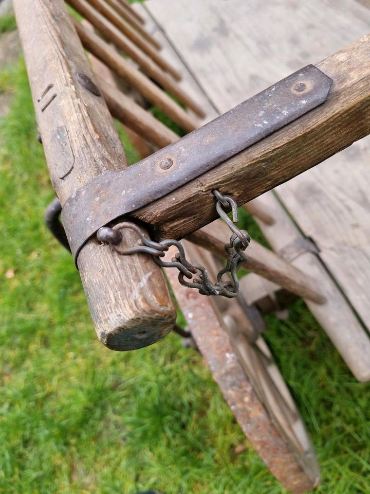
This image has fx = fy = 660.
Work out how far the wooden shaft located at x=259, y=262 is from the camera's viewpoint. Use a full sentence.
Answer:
From the viewpoint of this photo, the wooden shaft located at x=259, y=262 is 25.8 inches away.
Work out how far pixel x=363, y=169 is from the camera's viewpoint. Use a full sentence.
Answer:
From the viewpoint of this photo, pixel x=363, y=169 is 32.0 inches away.
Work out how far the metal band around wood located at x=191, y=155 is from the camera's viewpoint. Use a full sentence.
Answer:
From the viewpoint of this photo, the metal band around wood located at x=191, y=155 is 18.6 inches away.
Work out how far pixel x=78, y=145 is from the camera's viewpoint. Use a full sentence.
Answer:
From the viewpoint of this photo, pixel x=78, y=145 is 20.8 inches away.
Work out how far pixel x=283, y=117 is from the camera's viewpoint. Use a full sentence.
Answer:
From the viewpoint of this photo, pixel x=283, y=117 is 18.5 inches away.
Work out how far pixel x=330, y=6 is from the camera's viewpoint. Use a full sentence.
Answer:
From the viewpoint of this photo, pixel x=330, y=6 is 37.6 inches away.
